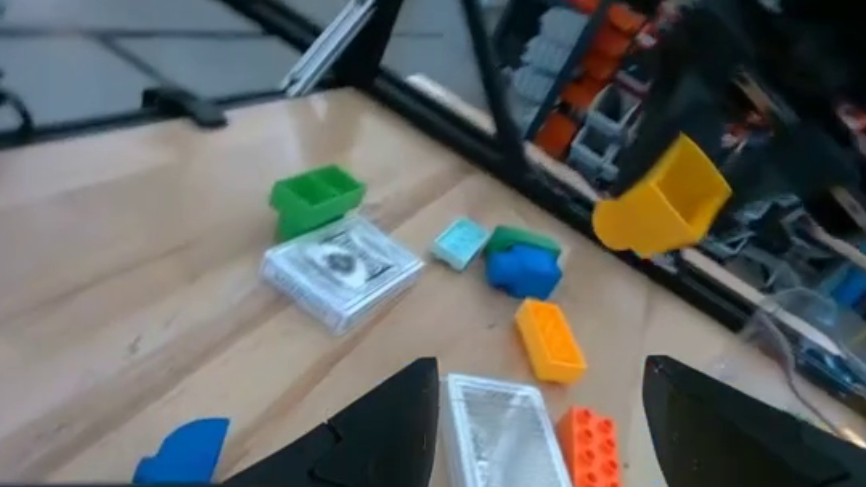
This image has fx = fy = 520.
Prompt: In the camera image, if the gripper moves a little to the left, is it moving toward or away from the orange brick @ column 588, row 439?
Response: Away from

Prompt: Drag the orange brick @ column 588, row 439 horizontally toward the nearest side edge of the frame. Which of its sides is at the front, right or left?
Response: Right

